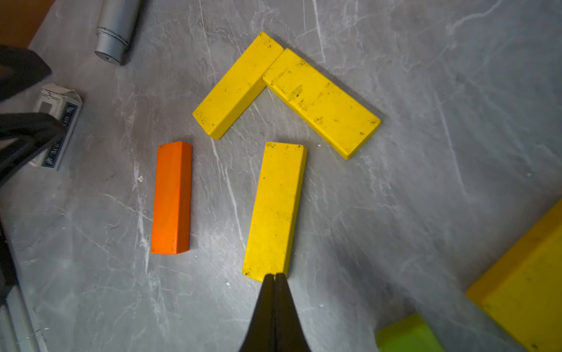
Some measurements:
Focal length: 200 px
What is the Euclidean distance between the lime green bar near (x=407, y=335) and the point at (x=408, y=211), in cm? 6.1 centimeters.
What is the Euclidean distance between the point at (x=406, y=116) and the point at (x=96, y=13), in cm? 43.0 centimeters.
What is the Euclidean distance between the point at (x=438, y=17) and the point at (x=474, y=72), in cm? 4.5 centimeters.
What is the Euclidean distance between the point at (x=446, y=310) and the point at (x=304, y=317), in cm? 8.1 centimeters.
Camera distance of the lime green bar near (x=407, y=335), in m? 0.103 meters.
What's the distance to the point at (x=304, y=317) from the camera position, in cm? 13.2 centimeters.
